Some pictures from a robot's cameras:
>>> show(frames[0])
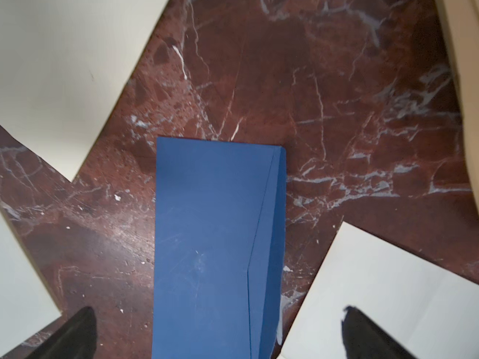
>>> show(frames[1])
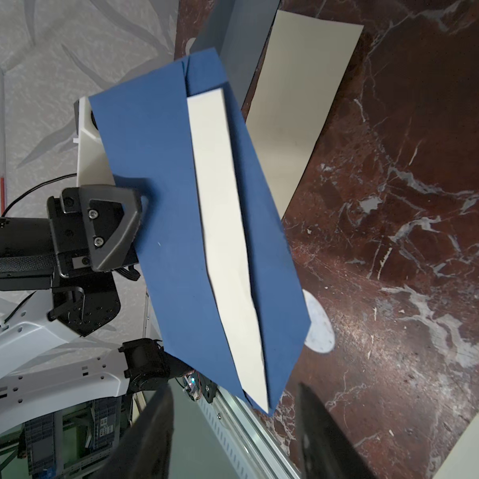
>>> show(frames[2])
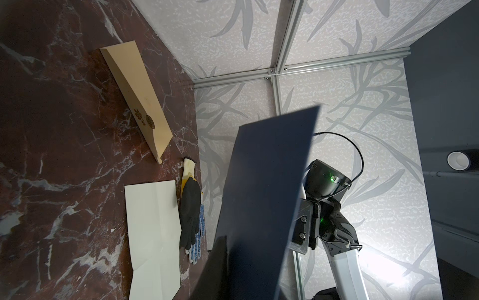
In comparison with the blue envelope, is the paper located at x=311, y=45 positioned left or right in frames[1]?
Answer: right
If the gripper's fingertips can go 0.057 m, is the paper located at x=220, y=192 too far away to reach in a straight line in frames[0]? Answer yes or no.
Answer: yes
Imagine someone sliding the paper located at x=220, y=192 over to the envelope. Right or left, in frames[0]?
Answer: right
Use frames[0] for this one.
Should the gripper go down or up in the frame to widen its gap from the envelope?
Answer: up
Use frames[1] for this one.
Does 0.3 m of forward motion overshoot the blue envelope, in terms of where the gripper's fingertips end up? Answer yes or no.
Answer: yes
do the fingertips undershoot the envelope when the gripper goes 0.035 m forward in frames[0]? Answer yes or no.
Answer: yes
